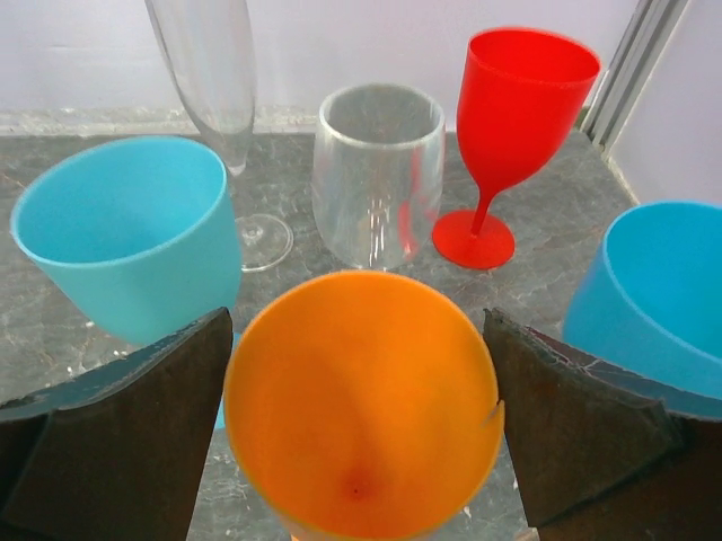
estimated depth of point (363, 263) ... 23.9 cm.
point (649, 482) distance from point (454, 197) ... 39.1 cm.
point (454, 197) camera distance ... 43.8 cm.
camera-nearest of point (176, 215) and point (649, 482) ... Point (649, 482).
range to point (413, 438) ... 17.1 cm.
